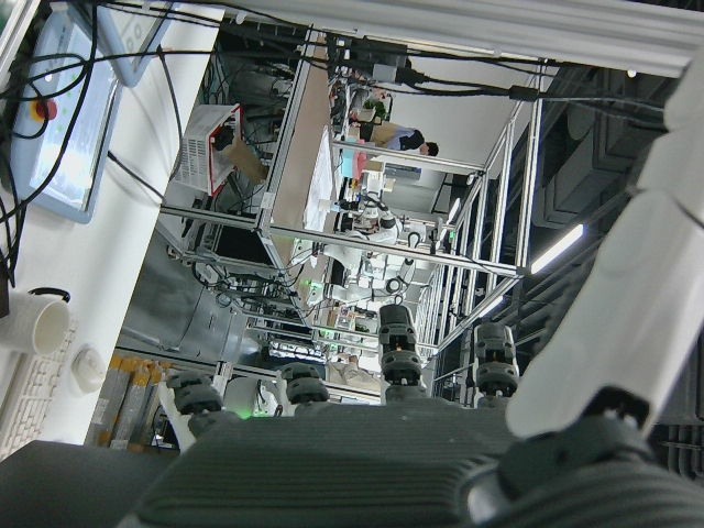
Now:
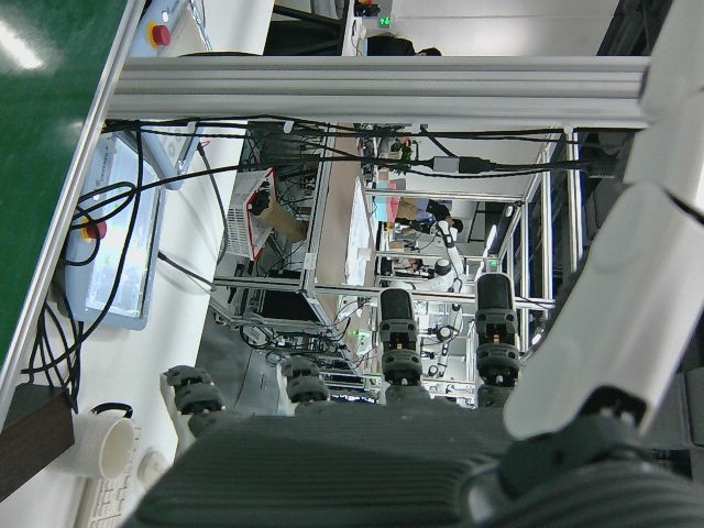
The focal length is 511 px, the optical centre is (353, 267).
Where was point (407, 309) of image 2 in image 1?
moved
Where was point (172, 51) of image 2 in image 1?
out of view
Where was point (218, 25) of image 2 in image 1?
out of view
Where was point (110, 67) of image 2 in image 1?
out of view
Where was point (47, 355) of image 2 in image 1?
out of view
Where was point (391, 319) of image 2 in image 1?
moved
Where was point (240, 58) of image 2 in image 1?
out of view
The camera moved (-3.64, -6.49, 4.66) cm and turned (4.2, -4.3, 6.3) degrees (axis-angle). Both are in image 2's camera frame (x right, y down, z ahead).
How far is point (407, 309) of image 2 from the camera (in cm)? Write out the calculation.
Match in image 1: it moved, so can't triangulate
Depth by eye ≈ 25.2 cm
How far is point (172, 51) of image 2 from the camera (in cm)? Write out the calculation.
Match in image 1: out of view, so can't triangulate
Depth by eye ≈ 79.4 cm
